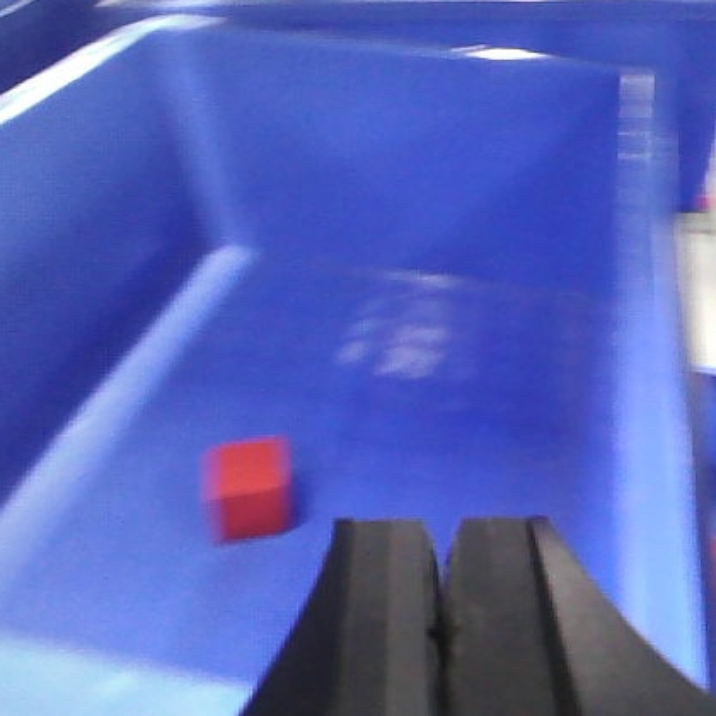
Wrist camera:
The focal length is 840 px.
Where should a text box go to avoid covering the blue crate seen at 98,307, right or left? Format: JSON
Answer: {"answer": "right"}
If you guide a person sharing the camera's view toward the blue crate seen at 98,307 by clock directions, with 12 straight ahead, is it closer to 9 o'clock or 3 o'clock? Format: JSON
Answer: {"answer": "9 o'clock"}
With sorted(objs, key=lambda o: -o.x), would the red cube seen at 248,486 appear before or after a detection at the image's centre column? Format: JSON
Answer: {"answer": "after"}
